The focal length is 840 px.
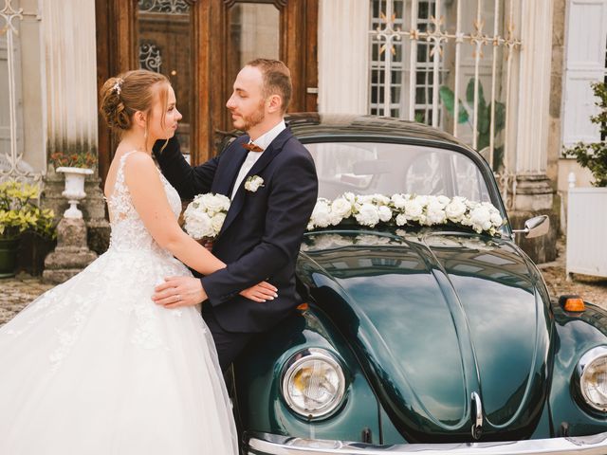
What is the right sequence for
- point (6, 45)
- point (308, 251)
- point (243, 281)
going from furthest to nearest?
point (6, 45)
point (308, 251)
point (243, 281)

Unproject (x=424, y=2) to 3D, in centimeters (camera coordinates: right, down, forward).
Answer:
(131, -245, 908)

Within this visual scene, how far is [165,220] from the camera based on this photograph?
3.12m

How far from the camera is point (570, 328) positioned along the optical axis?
3.49m

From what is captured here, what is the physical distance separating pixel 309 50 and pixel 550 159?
3838mm

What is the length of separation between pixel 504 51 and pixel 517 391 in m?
7.07

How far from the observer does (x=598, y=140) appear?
1084cm

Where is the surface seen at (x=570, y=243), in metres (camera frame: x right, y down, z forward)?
(2.73, 0.16, 8.53)

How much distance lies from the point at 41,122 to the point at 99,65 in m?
0.82

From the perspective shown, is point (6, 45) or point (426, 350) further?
point (6, 45)

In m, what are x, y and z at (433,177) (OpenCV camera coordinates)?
(0.68, -0.26, 4.38)

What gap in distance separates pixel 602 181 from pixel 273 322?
613cm

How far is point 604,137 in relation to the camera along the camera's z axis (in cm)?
1091

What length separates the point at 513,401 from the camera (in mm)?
3111

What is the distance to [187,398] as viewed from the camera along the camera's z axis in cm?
289

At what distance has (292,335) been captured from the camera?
3215 mm

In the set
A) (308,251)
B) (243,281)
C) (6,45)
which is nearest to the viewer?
(243,281)

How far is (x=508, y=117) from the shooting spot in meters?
9.70

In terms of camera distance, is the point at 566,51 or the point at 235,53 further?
the point at 566,51

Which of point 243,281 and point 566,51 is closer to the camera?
point 243,281

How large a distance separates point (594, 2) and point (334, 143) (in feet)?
25.1

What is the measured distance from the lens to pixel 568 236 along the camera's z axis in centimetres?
859

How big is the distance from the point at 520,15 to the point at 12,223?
5.99 meters
